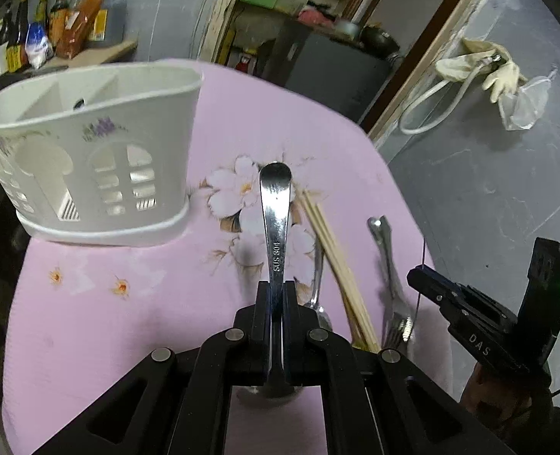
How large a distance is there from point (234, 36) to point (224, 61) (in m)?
0.212

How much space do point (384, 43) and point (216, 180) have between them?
1.218 metres

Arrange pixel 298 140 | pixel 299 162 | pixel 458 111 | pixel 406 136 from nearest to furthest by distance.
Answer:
pixel 299 162, pixel 298 140, pixel 458 111, pixel 406 136

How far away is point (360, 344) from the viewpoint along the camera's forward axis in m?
0.195

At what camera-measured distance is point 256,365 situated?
6.7cm

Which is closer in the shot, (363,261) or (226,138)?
(363,261)

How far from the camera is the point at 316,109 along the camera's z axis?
0.434m

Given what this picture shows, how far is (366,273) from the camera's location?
24.6 cm

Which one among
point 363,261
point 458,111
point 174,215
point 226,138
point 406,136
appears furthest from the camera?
point 406,136

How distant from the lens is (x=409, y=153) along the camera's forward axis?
84.6 centimetres

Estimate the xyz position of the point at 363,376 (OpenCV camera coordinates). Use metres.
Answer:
(0.027, 0.048, 0.062)

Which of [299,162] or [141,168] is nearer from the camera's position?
[141,168]

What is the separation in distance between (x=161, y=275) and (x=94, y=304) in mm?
62

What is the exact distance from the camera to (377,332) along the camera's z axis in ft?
0.686

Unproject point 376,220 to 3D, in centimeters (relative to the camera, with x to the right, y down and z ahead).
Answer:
(12.7, -0.9, 29.1)

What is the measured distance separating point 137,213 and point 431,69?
0.964m

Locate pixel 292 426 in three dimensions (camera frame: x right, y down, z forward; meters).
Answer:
(0.011, 0.153, 0.133)

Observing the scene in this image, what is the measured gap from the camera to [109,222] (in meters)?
0.139

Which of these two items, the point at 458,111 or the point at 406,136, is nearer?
the point at 458,111

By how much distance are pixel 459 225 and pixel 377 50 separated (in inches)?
37.16

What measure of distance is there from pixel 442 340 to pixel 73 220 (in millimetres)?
413

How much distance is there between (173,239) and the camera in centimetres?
18.5

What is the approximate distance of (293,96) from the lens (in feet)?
1.414
